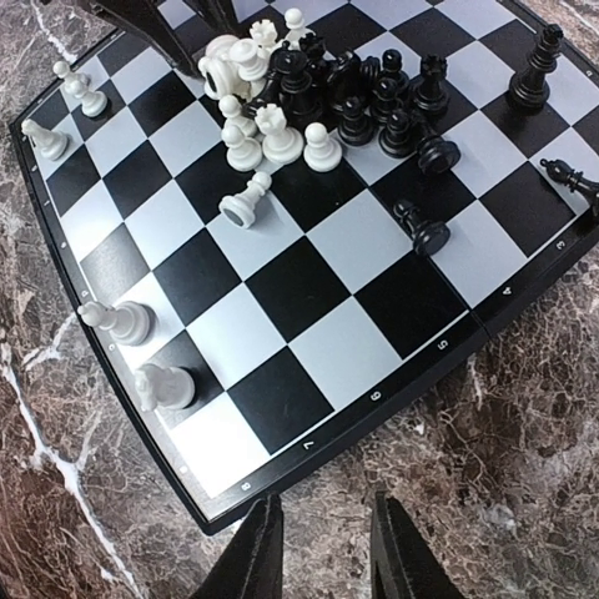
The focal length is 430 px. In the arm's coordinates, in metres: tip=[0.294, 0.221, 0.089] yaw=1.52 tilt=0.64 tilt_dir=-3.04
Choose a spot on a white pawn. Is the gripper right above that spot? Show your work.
White pawn: pixel (53, 142)
Where the gripper would land: (349, 459)
Gap right in the picture ~ -0.158 m
Gap up in the picture ~ 0.156 m
Picture right, in the arm's axes = (cos(yaw), sin(yaw)) = (cos(1.52), sin(1.52)) = (0.051, 0.999)
Picture up, in the arm's axes = (-sin(yaw), cos(yaw)) = (-0.999, 0.051)
Move = gap right * picture right + gap up * picture up = -0.158 * (0.051, 0.999) + 0.156 * (-0.999, 0.051) = (-0.164, -0.150) m
New position = tip + move = (0.294, 0.221) + (-0.164, -0.150) = (0.130, 0.071) m
Length of the move = sqrt((-0.164)**2 + (-0.150)**2) = 0.222 m
Lined up (within 0.02 m)? 0.222 >= 0.02, so no
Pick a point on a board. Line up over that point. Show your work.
Board: pixel (307, 321)
Where the gripper would land: (349, 459)
Gap right in the picture ~ -0.015 m
Gap up in the picture ~ 0.056 m
Picture right, in the arm's axes = (cos(yaw), sin(yaw)) = (cos(1.52), sin(1.52)) = (0.051, 0.999)
Picture up, in the arm's axes = (-sin(yaw), cos(yaw)) = (-0.999, 0.051)
Move = gap right * picture right + gap up * picture up = -0.015 * (0.051, 0.999) + 0.056 * (-0.999, 0.051) = (-0.057, -0.012) m
New position = tip + move = (0.294, 0.221) + (-0.057, -0.012) = (0.237, 0.209) m
Length of the move = sqrt((-0.057)**2 + (-0.012)**2) = 0.058 m
Lined up before moving (within 0.02 m)? 0.058 >= 0.02, so no
